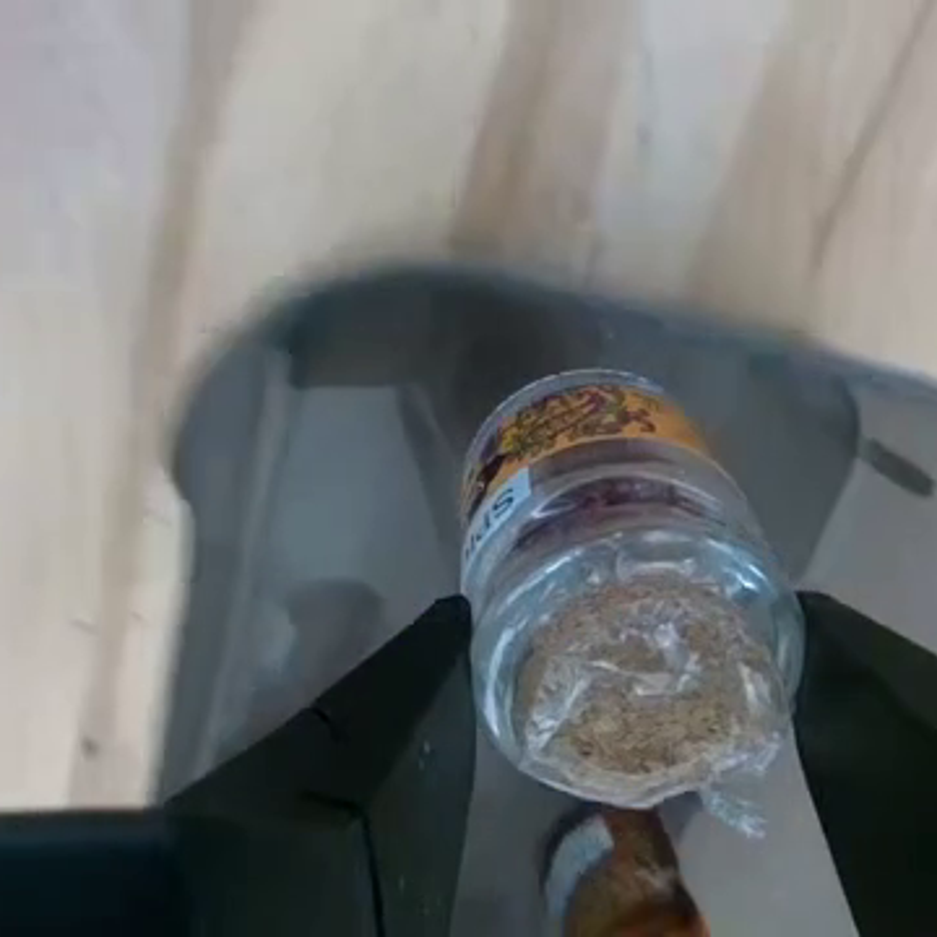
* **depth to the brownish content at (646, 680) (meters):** 0.09
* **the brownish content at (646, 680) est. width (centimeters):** 3
